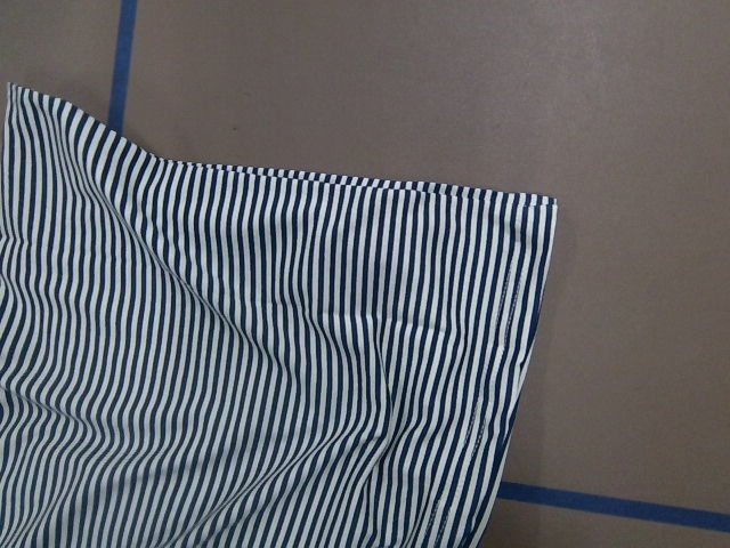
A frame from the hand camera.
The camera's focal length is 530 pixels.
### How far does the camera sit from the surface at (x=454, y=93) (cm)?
29.8 cm.

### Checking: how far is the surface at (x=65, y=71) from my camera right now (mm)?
317 mm.

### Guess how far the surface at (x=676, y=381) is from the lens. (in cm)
28.6 cm.

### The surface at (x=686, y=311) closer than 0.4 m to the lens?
Yep.

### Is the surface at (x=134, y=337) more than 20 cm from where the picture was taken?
Yep.

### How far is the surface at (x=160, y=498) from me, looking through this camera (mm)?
302 mm.

